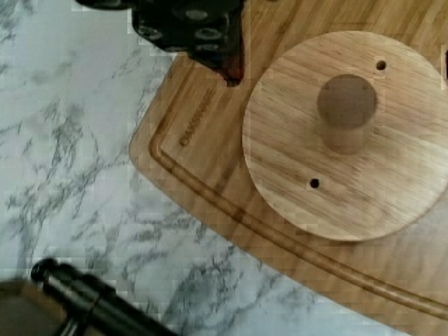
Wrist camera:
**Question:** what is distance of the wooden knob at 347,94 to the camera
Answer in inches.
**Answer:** 8.8

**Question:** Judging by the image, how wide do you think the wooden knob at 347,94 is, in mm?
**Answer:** 27

